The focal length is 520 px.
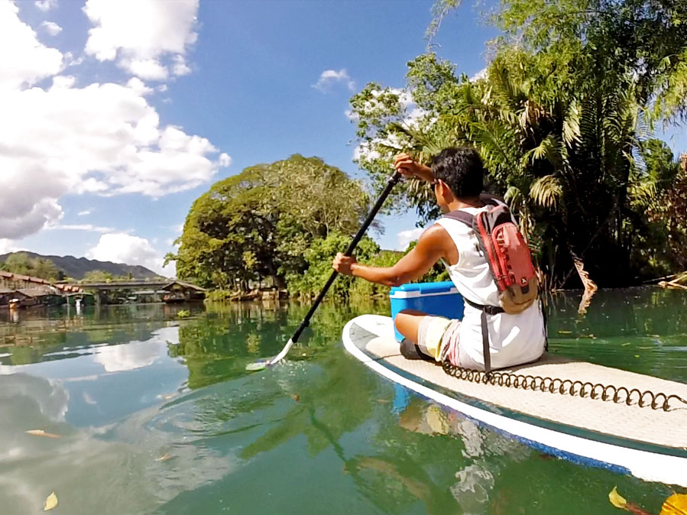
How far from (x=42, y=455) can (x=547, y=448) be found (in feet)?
7.17

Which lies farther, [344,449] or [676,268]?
[676,268]

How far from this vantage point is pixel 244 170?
3260 cm

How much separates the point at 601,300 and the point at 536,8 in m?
7.40

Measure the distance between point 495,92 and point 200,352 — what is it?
10.5 meters

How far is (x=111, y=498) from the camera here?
1.90m

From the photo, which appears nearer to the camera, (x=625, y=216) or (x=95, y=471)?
(x=95, y=471)

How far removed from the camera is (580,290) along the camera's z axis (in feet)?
46.0

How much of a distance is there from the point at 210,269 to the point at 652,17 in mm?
24752

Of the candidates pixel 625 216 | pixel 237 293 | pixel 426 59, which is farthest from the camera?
pixel 237 293

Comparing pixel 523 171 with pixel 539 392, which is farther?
pixel 523 171

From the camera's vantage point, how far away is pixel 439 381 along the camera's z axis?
275 cm

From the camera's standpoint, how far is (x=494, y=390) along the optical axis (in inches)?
97.1

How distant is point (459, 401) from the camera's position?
246 centimetres

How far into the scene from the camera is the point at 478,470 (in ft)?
6.24

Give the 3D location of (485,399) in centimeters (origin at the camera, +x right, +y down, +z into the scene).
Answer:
(64, 64, 237)

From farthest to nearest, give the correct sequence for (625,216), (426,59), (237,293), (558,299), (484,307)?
(237,293), (426,59), (625,216), (558,299), (484,307)

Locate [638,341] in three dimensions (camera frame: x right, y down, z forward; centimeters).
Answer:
(257, 74, 458)

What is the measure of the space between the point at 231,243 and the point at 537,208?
20566mm

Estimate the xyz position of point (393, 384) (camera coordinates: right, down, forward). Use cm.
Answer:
(30, 76, 314)

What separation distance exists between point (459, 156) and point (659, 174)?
1266 cm

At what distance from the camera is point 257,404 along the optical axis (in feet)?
9.83

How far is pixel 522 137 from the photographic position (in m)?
12.9
